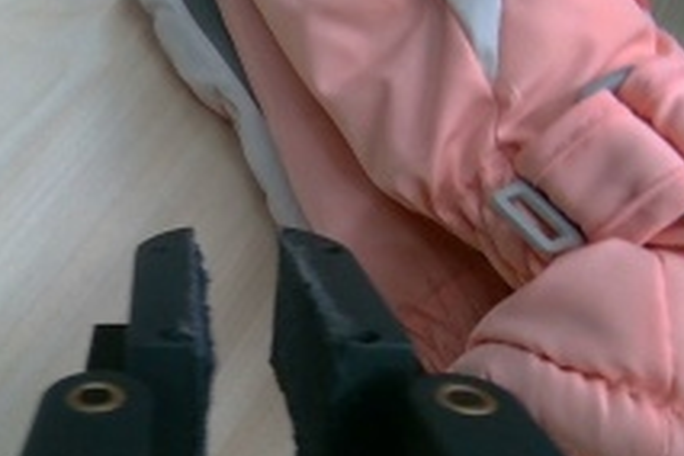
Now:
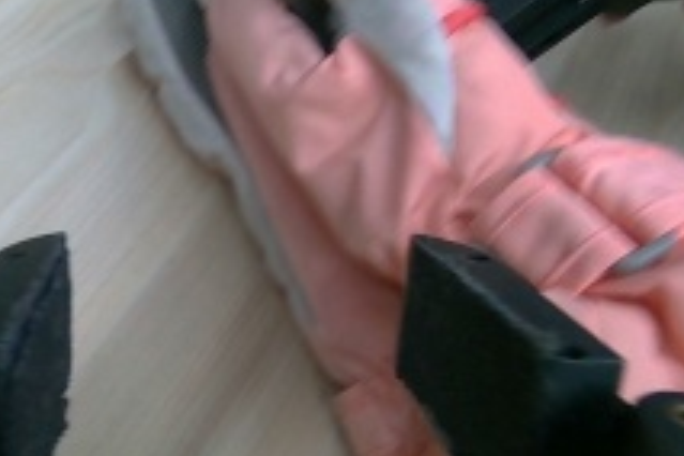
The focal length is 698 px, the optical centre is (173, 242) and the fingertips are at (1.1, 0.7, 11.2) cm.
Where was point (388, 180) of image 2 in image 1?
[422, 104]
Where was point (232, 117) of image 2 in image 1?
[239, 37]
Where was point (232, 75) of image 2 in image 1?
out of view
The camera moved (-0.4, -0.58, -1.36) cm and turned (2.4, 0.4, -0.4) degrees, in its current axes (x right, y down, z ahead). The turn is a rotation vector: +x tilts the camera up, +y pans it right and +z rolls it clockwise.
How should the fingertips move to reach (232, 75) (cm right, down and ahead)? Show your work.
Same point in image 1: out of view, so can't triangulate
Depth by eye ≈ 19.1 cm
Right of the camera = (x − centre x) × depth ÷ focal length = (232 − 173) × 19.1 ÷ 698 = 1.6 cm
Down from the camera = (y − centre y) × depth ÷ focal length = (75 − 242) × 19.1 ÷ 698 = -4.6 cm
From the fingertips = (right, down, depth) − fingertips = (1.6, -4.6, 19.1) − (1.1, 0.7, 11.2) = (0.5, -5.3, 7.9) cm
Between the fingers? no
